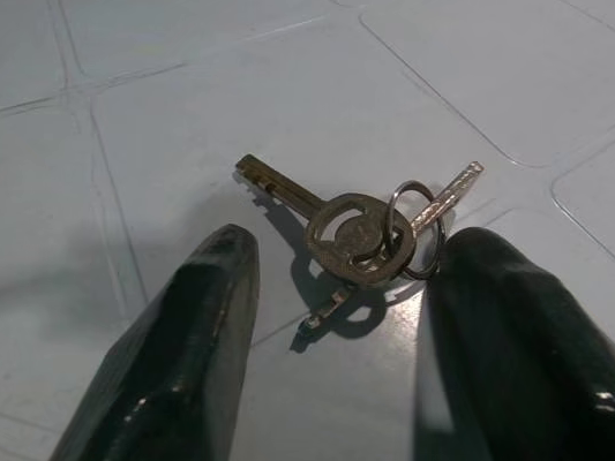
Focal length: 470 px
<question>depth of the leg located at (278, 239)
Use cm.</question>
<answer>No leg in view, so I can't say.</answer>
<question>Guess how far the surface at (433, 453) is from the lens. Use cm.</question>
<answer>Close to 8.7 cm.</answer>
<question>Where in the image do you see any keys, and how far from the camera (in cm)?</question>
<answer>(361, 234), 10.2 cm</answer>
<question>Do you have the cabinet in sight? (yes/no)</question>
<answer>No.</answer>
